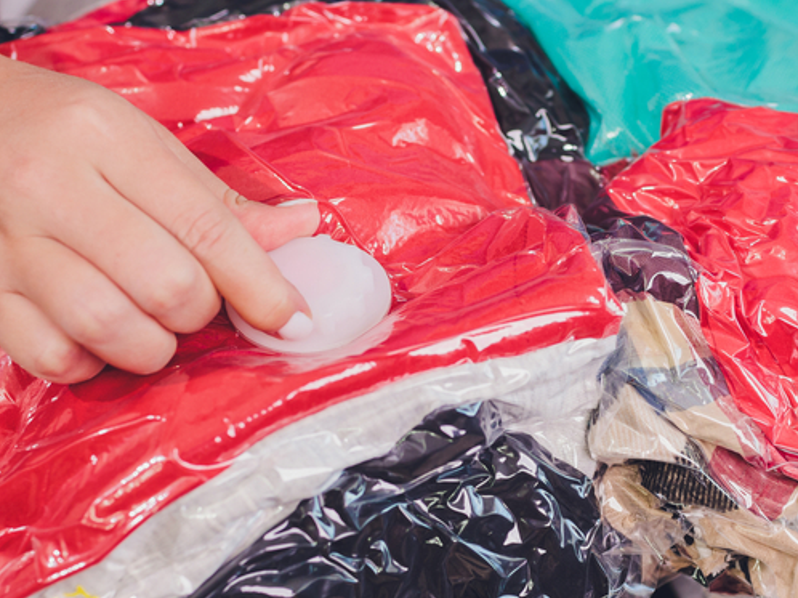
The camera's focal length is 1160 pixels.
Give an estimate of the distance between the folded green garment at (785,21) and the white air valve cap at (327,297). Around 32.7 cm.
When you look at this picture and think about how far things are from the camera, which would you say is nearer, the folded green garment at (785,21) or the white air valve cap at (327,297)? That's the white air valve cap.
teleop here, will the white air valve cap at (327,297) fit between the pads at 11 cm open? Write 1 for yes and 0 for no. 1
